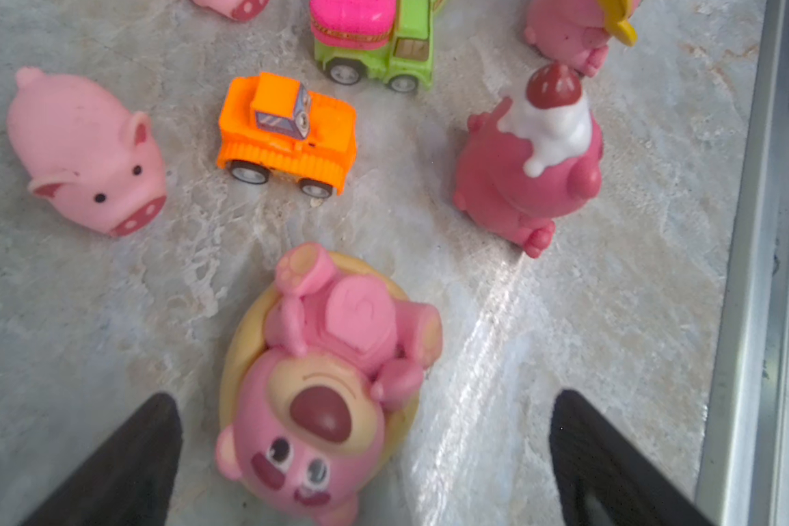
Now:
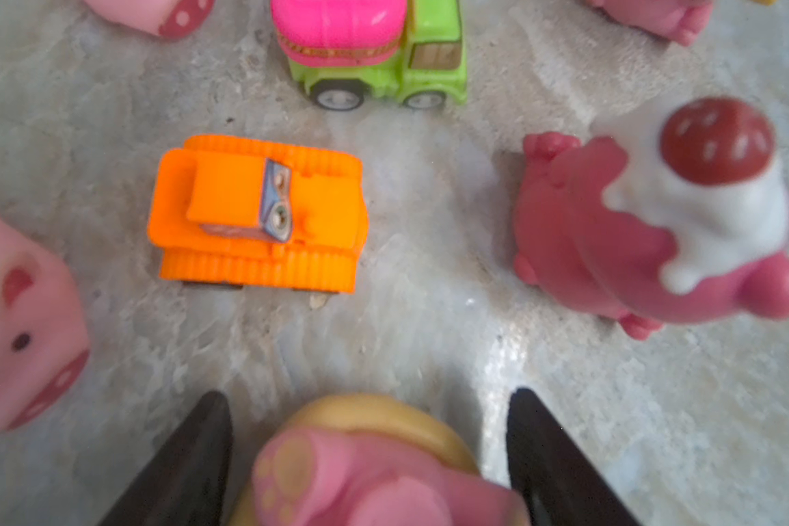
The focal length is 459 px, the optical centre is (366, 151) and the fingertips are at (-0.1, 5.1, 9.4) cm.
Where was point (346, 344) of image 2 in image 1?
[332, 232]
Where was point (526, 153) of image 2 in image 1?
[469, 129]
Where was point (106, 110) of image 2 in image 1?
[187, 60]
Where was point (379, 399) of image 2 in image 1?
[352, 255]
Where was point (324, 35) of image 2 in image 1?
[341, 22]
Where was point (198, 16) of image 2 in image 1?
[257, 8]
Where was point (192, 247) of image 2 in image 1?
[245, 135]
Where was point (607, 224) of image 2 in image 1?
[500, 143]
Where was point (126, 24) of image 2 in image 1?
[210, 6]
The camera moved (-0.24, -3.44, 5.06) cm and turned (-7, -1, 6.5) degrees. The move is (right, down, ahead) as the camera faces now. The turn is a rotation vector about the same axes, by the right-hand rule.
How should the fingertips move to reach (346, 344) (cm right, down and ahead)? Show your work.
Same point in image 1: (332, 232)
Lens distortion: small
Without the rotation = (332, 232) rotated by (7, 1, -6.5) degrees = (347, 178)
Shift in y = 178 − 344 = -166 px
Pixels from centre = 178 − 151 = 27 px
Depth = (focal length × move down − pixels from centre × move ahead) / shift = (459 × (-3.44) − 27 × 5.06) / (-166) = (-1578.96 − 136.62) / (-166) = -1715.58 / (-166) = 10.3 cm
Right of the camera ≈ -0.4 cm
Down from the camera ≈ 4.1 cm
Offset = (right, down, depth) − fingertips = (-0.4, 4.1, 10.3) − (-0.1, 5.1, 9.4) = (-0.3, -1.0, 0.9) cm
Would the fingertips close on that exact spot? maybe
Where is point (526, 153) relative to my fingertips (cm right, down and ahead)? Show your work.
Same point in image 1: (469, 129)
Lens distortion: small
Without the rotation = (469, 129) rotated by (7, 1, -6.5) degrees = (473, 60)
Shift in y = 60 − 153 = -93 px
Pixels from centre = 60 − 151 = -91 px
Depth = (focal length × move down − pixels from centre × move ahead) / shift = (459 × (-3.44) − (-91) × 5.06) / (-93) = (-1578.96 − (-460.46)) / (-93) = -1118.5 / (-93) = 12.0 cm
Right of the camera = (x − centre x) × depth / focal length = (526 − 366) × 12.0 / 459 = 4.2 cm
Down from the camera = (y − centre y) × depth / focal length = (153 − 151) × 12.0 / 459 = 0.1 cm
Offset = (right, down, depth) − fingertips = (4.2, 0.1, 12.0) − (-0.1, 5.1, 9.4) = (4.3, -5.0, 2.6) cm
Would the fingertips close on that exact spot? no
